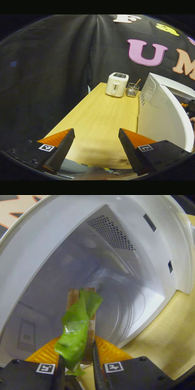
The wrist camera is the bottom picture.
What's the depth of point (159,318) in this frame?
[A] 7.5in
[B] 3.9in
[A] 7.5in
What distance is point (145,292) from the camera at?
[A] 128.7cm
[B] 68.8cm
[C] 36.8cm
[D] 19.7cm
[D] 19.7cm
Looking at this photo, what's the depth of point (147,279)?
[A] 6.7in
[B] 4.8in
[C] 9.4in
[A] 6.7in
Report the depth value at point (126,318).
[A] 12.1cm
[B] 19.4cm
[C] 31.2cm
[B] 19.4cm
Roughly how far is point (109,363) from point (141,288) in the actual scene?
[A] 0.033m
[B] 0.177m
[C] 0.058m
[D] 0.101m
[B] 0.177m
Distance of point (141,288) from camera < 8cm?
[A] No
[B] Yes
[A] No
